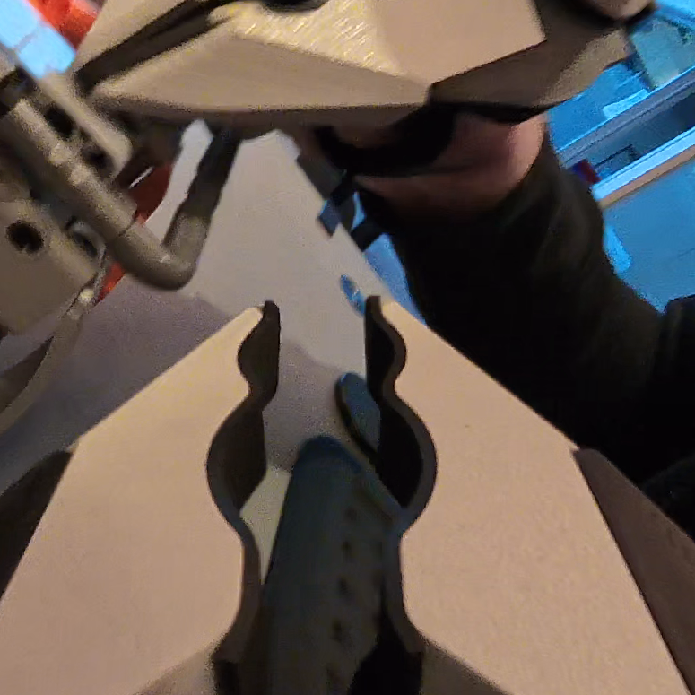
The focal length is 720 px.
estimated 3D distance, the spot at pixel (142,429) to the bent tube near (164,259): 1.6 inches.
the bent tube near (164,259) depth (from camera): 5.0 inches.
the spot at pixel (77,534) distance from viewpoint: 3.1 inches.
